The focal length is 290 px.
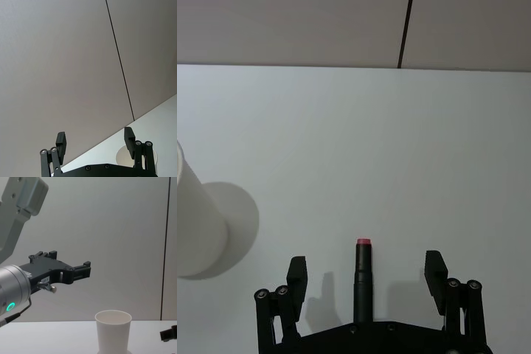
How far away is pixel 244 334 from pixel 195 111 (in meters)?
0.29

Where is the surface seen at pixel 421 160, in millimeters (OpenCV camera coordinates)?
(85, -21, 365)

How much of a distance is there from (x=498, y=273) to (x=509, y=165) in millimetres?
141

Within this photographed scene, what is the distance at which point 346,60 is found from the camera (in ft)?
1.38

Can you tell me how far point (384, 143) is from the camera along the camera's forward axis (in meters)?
0.38

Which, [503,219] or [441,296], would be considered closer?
[441,296]

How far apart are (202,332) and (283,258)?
0.10m

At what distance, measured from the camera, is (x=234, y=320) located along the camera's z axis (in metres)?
0.27

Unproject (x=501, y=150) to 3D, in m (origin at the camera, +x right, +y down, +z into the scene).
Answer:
(0.192, -0.034, 0.372)

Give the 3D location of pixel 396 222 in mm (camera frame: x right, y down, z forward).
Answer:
(48, 51, 326)

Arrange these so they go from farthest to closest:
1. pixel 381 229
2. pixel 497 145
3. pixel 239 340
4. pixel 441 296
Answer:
pixel 497 145 → pixel 381 229 → pixel 239 340 → pixel 441 296

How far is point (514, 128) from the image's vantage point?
38.8 centimetres

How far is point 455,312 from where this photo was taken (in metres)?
0.13

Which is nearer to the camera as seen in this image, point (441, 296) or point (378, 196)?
point (441, 296)

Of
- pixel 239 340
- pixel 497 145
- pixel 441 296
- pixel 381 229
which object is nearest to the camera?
pixel 441 296

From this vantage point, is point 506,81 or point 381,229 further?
point 506,81

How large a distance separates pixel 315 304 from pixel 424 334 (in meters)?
0.20

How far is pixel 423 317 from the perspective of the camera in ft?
0.90

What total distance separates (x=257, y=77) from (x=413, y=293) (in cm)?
34.8

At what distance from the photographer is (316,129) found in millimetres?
386

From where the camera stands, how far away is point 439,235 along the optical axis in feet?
1.04

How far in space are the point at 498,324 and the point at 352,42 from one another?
0.38m

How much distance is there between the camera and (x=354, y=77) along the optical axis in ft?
1.36
